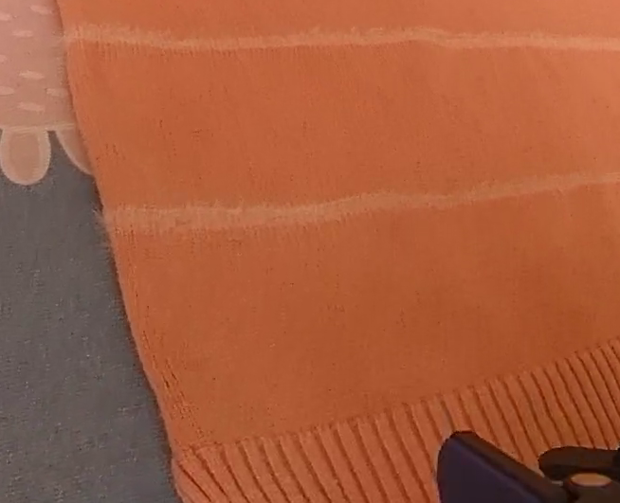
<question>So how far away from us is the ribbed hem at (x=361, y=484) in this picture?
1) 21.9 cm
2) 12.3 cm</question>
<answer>1</answer>
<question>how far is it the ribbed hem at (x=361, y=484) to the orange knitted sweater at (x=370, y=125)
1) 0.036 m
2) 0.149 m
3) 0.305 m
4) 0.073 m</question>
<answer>2</answer>
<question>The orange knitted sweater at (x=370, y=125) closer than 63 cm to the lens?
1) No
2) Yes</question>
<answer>2</answer>
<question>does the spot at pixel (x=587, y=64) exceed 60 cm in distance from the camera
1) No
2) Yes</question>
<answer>1</answer>
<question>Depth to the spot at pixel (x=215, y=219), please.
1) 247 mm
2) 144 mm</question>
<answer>1</answer>
